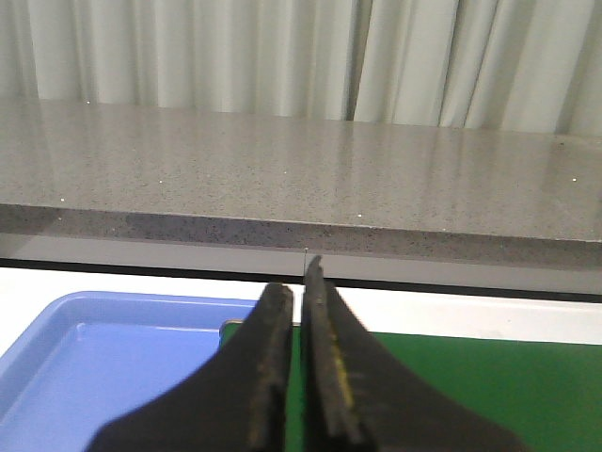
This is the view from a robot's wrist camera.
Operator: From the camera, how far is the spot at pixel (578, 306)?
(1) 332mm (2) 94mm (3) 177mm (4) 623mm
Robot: (4)
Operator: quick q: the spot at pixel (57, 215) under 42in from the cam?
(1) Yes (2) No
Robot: (1)
